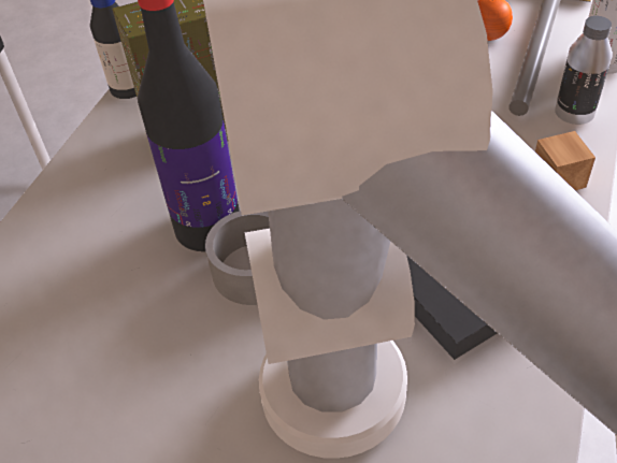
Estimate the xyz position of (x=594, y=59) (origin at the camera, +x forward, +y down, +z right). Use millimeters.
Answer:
(893, -202, 335)

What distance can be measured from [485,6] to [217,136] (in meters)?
0.49

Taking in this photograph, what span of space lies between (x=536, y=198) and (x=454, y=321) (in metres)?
0.40

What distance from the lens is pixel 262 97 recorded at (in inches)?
12.29

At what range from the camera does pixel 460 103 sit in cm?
32.3

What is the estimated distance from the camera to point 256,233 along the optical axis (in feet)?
1.91

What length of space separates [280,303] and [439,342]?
0.26 meters

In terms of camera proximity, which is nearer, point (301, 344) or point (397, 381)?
point (301, 344)

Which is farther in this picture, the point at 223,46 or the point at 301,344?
the point at 301,344

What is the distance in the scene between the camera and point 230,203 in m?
0.82

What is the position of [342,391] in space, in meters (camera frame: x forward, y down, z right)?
(0.645, 0.136, 0.029)

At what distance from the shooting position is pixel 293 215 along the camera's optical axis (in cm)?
41.6

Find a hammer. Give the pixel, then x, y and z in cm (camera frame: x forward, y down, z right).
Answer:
(542, 29), at (105.9, -28.0, 32.3)

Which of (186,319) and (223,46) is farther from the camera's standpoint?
(186,319)

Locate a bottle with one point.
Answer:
[183, 121]

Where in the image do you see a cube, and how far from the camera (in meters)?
(568,158), 0.852 meters

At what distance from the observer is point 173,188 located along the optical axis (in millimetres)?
786

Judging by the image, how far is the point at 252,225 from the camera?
0.83 metres

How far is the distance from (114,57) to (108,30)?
0.124 ft

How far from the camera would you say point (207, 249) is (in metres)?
0.79
